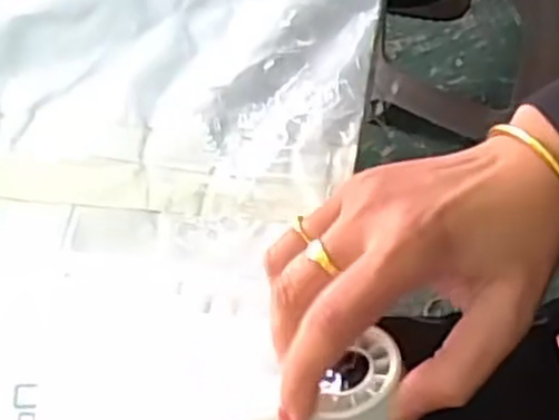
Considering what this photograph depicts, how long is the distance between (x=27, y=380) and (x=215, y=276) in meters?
0.095

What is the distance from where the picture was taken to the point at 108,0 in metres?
0.490

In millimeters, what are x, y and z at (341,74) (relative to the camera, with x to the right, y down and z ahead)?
(35, -76, 453)

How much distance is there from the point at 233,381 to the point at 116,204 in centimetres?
11.3

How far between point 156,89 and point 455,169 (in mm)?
192

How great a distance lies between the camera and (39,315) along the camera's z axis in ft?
1.337

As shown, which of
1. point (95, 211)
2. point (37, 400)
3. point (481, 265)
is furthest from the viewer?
point (95, 211)

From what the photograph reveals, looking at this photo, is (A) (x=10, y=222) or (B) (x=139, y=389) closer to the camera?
(B) (x=139, y=389)

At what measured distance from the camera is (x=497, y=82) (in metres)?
1.294

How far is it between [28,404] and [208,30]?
8.77 inches

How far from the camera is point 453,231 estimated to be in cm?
30.9

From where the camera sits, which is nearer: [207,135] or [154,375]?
[154,375]

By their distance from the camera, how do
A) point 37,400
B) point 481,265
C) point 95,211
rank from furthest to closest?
1. point 95,211
2. point 37,400
3. point 481,265

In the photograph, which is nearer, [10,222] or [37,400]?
[37,400]

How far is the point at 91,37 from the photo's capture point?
47.9 cm

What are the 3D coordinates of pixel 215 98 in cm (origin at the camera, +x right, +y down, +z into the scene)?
(-3.4, -6.1, 45.5)

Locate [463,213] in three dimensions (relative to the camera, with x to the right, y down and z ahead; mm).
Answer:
(72, 1, 313)

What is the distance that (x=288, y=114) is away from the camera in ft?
1.471

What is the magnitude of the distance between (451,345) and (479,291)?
2.4 centimetres

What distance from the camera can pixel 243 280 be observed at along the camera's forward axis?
402 millimetres

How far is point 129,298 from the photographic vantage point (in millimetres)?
408

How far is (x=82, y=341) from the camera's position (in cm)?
40.0

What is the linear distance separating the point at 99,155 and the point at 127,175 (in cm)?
2.0
